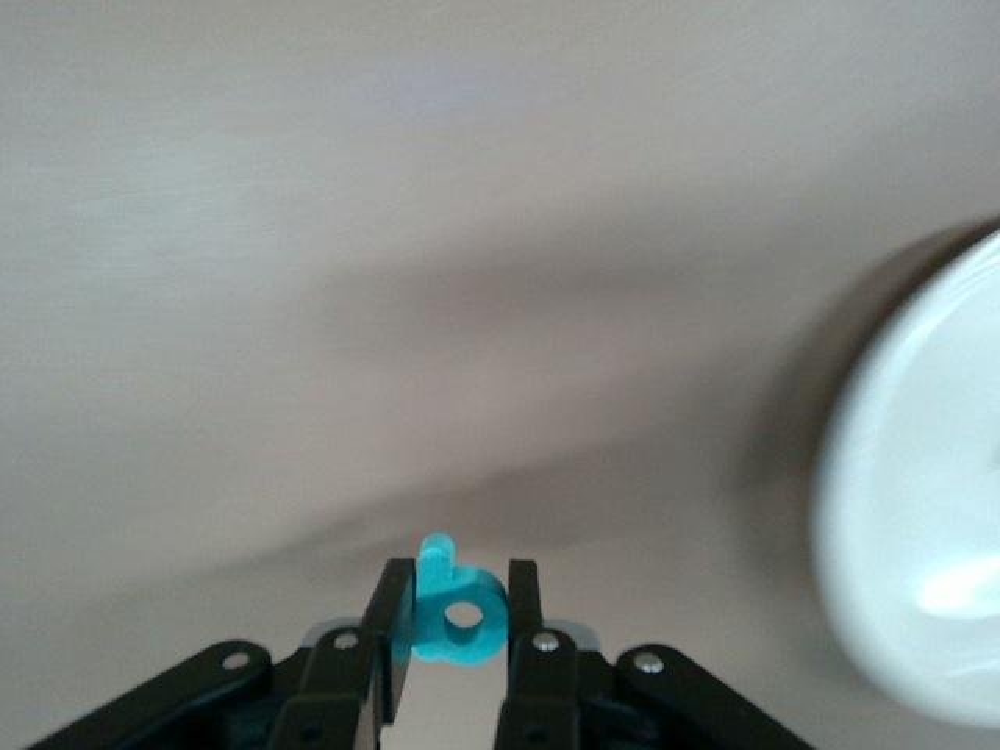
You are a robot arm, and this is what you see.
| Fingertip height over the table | 0.050 m |
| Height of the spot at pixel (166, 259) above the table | 0.000 m |
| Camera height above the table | 0.196 m |
